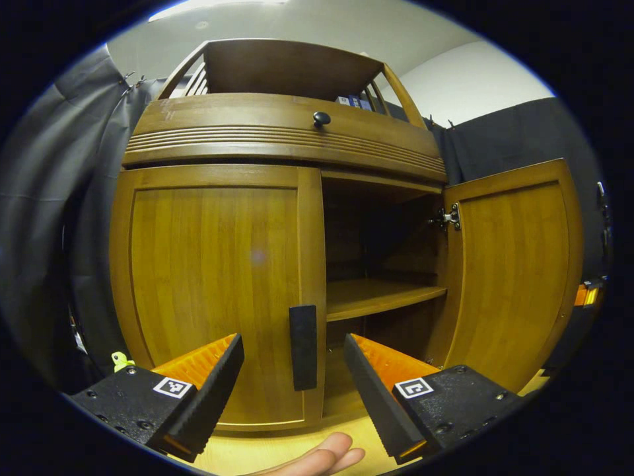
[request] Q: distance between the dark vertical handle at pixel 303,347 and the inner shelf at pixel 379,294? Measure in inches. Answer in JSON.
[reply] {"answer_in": 8.3}
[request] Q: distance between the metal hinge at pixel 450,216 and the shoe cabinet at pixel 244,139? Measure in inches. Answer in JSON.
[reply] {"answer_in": 14.5}
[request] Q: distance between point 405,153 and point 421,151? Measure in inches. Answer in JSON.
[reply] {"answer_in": 2.0}
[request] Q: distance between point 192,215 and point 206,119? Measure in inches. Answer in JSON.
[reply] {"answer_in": 6.3}
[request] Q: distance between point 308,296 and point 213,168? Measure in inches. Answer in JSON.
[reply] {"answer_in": 8.1}
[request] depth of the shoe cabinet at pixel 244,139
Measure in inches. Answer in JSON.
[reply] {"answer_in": 9.1}
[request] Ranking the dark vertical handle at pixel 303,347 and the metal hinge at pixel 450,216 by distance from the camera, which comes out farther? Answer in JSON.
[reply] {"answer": "metal hinge"}
